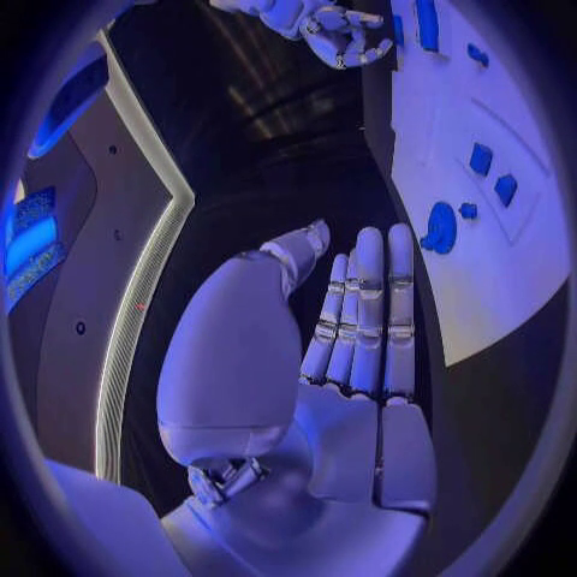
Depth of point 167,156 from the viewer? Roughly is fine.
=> 62 inches.
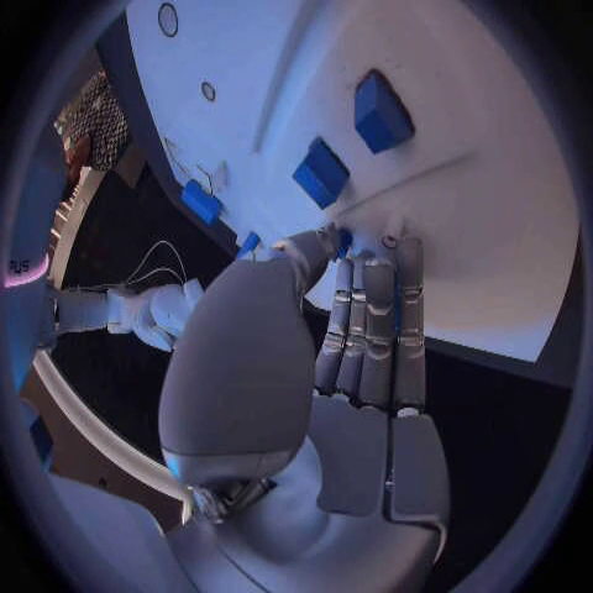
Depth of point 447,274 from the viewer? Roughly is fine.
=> 3 inches.
